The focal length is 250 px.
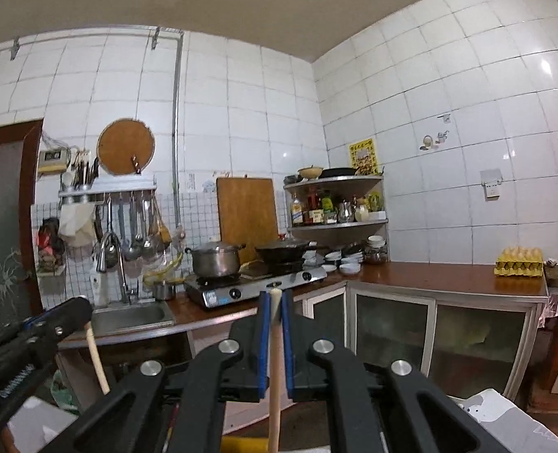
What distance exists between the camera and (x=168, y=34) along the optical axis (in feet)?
4.50

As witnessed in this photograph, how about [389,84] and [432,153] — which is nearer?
[432,153]

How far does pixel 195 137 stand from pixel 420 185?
152.2 cm

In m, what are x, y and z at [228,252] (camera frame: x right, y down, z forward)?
(-0.242, 0.124, 1.194)

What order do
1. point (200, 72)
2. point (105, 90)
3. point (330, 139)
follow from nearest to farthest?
1. point (105, 90)
2. point (200, 72)
3. point (330, 139)

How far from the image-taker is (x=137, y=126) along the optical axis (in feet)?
4.19

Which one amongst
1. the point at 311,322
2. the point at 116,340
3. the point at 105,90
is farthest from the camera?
the point at 105,90

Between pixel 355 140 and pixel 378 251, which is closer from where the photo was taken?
pixel 378 251

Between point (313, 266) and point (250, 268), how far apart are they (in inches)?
14.54

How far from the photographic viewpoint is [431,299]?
955 mm

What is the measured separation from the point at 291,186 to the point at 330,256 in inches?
23.52

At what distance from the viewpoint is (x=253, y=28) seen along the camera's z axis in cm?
160.0

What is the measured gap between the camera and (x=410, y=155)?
1.54 meters

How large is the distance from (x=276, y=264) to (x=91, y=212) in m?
1.05

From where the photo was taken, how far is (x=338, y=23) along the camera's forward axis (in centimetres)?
157.4

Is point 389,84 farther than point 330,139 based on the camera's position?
No

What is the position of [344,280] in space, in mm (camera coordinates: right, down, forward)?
(372, 307, 1384)

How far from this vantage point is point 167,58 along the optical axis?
1392 millimetres

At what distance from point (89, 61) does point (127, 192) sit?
1033mm

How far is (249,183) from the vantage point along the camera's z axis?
1.70 meters

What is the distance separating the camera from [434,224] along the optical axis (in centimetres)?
144.6

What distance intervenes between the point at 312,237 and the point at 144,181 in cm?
125.7

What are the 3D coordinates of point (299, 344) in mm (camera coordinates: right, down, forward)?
(8, 42, 83)
